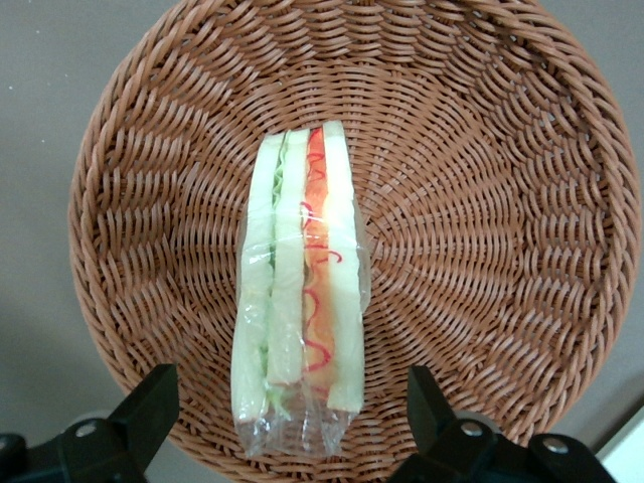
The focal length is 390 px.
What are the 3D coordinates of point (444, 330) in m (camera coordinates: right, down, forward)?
(0.076, 0.054, 0.249)

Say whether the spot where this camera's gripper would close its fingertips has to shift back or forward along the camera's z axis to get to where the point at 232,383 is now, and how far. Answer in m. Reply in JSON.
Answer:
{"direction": "back", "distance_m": 0.024}

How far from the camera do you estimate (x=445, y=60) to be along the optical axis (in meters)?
0.216

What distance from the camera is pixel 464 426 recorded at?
4.15 inches

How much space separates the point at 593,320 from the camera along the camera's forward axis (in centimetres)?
20.0

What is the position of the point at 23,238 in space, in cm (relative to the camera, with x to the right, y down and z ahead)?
(-20.0, -0.5, 25.8)

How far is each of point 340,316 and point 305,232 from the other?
4.0cm

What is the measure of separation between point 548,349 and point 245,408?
176 mm

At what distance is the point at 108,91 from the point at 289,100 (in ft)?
0.309

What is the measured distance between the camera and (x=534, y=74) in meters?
0.193

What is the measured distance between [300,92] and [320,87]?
12 millimetres

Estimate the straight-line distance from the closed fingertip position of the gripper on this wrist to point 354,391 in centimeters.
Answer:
3.2

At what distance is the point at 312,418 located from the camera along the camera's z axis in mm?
137

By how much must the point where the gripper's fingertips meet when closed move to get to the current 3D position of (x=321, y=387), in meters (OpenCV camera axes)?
(0.011, -0.002, -0.024)

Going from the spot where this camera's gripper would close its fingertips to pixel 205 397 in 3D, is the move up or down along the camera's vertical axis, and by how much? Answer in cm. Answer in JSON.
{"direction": "down", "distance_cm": 3.9}

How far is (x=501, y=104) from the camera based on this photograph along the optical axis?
216 millimetres

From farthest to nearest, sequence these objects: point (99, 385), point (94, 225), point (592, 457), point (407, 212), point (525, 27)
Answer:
point (99, 385), point (407, 212), point (94, 225), point (525, 27), point (592, 457)

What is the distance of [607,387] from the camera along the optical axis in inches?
10.52

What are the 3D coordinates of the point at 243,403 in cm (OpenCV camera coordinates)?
(-2.8, 5.4, 13.5)

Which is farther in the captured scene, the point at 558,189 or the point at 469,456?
the point at 558,189

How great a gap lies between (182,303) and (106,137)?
0.354 feet

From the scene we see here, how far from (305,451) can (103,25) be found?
0.869ft

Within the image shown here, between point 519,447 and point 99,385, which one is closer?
point 519,447

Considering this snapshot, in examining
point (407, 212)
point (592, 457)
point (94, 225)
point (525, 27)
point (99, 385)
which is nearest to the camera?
point (592, 457)

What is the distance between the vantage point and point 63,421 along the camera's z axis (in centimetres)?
27.6

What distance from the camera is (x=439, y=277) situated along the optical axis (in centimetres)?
24.3

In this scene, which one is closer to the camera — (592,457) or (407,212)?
(592,457)
